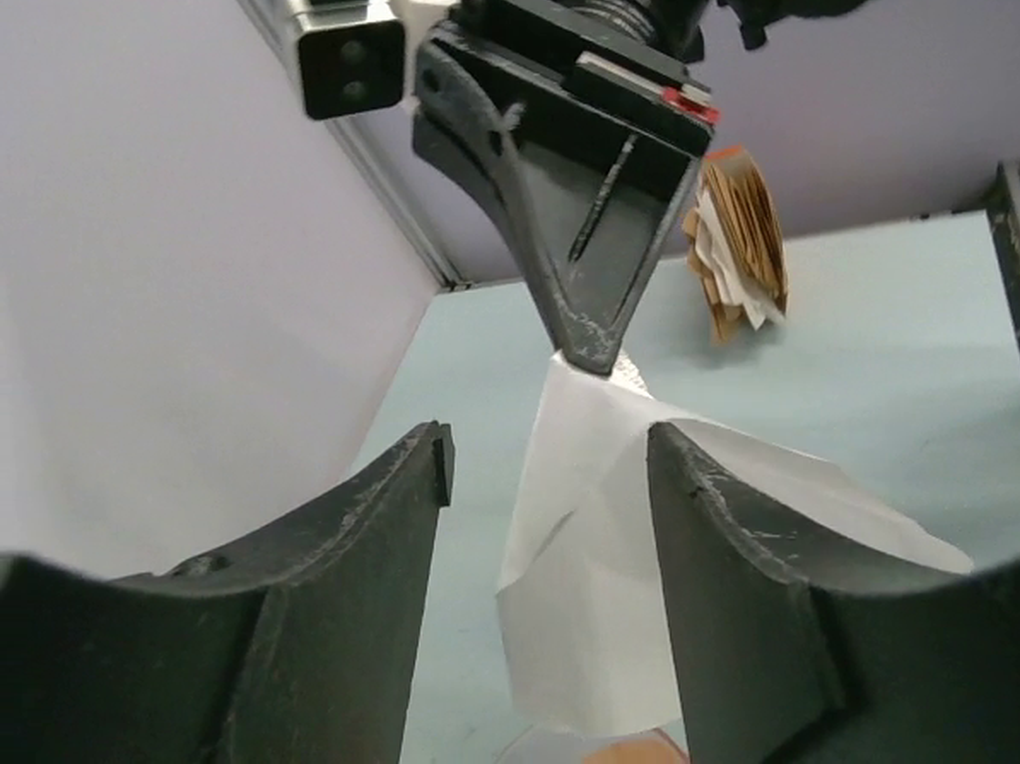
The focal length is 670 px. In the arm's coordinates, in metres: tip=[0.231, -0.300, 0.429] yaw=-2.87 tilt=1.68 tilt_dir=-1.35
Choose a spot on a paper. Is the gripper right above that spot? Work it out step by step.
Paper: pixel (578, 592)
Spot straight below the gripper: (620, 543)
Gap right in the image: about -0.015 m
Gap up in the image: about -0.008 m
Image right, in the arm's axes = (cos(yaw), sin(yaw)) = (cos(-2.87), sin(-2.87)) = (-0.963, -0.268)
Image up, in the arm's axes = (-sin(yaw), cos(yaw)) = (0.268, -0.963)
Move = gap right * image right + gap up * image up = -0.015 * (-0.963, -0.268) + (-0.008) * (0.268, -0.963) = (0.012, 0.012) m
Target = tip + move = (0.231, -0.300) + (0.012, 0.012) = (0.243, -0.288) m
Distance to move = sqrt(0.012^2 + 0.012^2) = 0.017 m
Lined up (within 0.02 m)? 0.017 < 0.02, so yes
